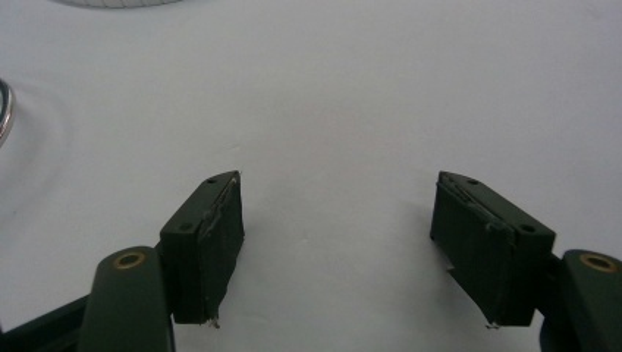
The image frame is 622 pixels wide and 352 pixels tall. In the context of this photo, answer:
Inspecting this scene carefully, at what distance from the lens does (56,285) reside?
0.10 meters

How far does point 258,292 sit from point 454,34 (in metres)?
0.15

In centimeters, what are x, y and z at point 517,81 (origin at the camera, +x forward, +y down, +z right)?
(14.8, -4.4, 9.6)

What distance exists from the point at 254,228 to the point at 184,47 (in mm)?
102

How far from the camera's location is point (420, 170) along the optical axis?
0.403 feet

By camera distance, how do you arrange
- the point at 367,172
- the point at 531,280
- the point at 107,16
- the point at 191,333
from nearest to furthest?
the point at 531,280
the point at 191,333
the point at 367,172
the point at 107,16

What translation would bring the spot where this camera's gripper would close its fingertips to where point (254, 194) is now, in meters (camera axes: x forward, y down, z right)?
(0.005, 0.000, -0.029)

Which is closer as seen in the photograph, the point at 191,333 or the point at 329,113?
the point at 191,333

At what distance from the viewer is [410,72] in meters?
0.15

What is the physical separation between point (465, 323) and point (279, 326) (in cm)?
5.7

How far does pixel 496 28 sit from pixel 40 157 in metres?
0.22

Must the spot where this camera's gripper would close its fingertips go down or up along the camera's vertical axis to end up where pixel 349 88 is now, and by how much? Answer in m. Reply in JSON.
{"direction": "up", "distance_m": 0.046}

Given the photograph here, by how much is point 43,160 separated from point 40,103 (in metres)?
0.03

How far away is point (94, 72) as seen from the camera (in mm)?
147

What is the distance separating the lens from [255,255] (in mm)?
106

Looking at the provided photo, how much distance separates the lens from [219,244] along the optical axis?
0.244ft

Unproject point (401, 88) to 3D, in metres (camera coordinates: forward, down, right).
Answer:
(0.144, -0.039, 0.041)

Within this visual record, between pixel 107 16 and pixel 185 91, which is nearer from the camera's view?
pixel 185 91

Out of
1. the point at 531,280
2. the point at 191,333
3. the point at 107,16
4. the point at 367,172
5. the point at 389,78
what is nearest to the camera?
the point at 531,280

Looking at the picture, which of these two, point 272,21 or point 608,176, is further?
point 272,21

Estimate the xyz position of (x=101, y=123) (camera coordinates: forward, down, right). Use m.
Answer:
(0.132, -0.022, -0.087)

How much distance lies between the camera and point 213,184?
3.29 inches

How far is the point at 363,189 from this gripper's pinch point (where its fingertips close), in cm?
1.2

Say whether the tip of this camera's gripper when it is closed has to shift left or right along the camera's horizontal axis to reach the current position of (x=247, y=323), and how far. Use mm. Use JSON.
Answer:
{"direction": "left", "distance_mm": 28}

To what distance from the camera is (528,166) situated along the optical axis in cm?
12.5

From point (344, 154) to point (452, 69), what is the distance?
73 millimetres

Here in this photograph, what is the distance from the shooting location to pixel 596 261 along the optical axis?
61mm
